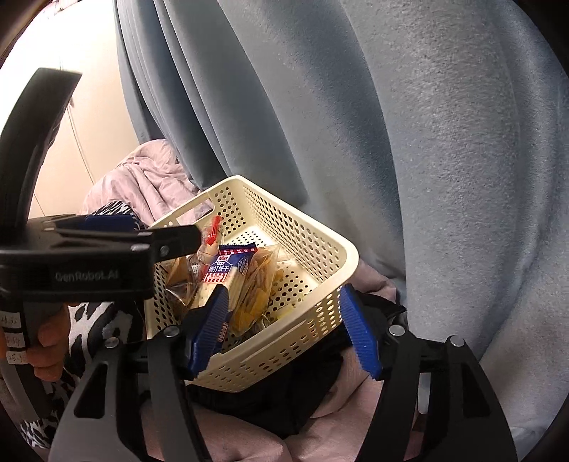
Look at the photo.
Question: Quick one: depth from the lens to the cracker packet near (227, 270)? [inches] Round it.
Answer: 8 in or so.

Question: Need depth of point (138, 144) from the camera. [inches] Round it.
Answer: The camera is 42 in from point (138, 144).

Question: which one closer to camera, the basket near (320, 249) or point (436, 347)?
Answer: That would be point (436, 347).

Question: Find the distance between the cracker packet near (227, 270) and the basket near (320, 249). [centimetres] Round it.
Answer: Best guess: 9 cm.

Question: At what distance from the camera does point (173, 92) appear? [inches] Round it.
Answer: Estimated at 13 in.

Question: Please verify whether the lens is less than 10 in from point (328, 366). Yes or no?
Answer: yes

